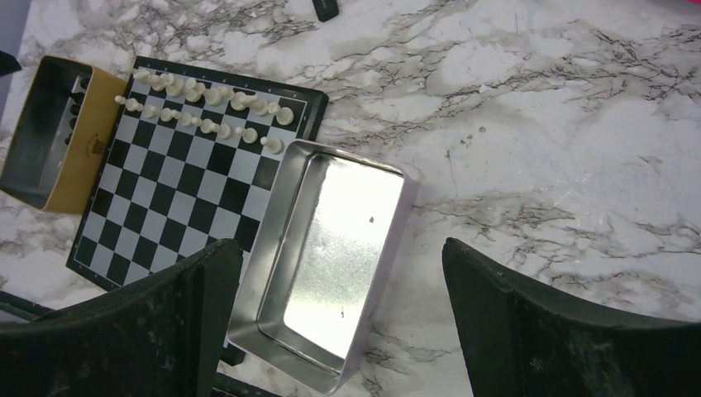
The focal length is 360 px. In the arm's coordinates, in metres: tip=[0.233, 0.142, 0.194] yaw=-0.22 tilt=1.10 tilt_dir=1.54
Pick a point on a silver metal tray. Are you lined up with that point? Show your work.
Silver metal tray: at (341, 194)
Going straight down, the gripper lands at: (419, 259)
Offset right in the picture ≈ -0.071 m
Offset up in the picture ≈ 0.063 m
Picture right, in the arm's axes = (cos(yaw), sin(yaw)) = (cos(-0.22), sin(-0.22)) = (0.976, -0.218)
Picture up, in the arm's axes = (-sin(yaw), cos(yaw)) = (0.218, 0.976)
Move = offset right · picture right + offset up · picture up = -0.071 · (0.976, -0.218) + 0.063 · (0.218, 0.976) = (-0.056, 0.077) m
New position = tip + move = (0.233, 0.142) + (-0.056, 0.077) = (0.177, 0.219) m
Distance to move = √((-0.056)² + 0.077²) = 0.095 m
Lined up (within 0.02 m)? 0.095 ≥ 0.02, so no
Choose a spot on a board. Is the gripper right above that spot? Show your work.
Board: at (181, 193)
Going straight down, the gripper lands at: (419, 259)
Offset right in the picture ≈ -0.256 m
Offset up in the picture ≈ 0.076 m
Picture right, in the arm's axes = (cos(yaw), sin(yaw)) = (cos(-0.22), sin(-0.22)) = (0.976, -0.218)
Picture up, in the arm's axes = (-sin(yaw), cos(yaw)) = (0.218, 0.976)
Move = offset right · picture right + offset up · picture up = -0.256 · (0.976, -0.218) + 0.076 · (0.218, 0.976) = (-0.233, 0.130) m
New position = tip + move = (0.233, 0.142) + (-0.233, 0.130) = (0.000, 0.272) m
Distance to move = √((-0.233)² + 0.130²) = 0.267 m
Lined up (within 0.02 m)? 0.267 ≥ 0.02, so no
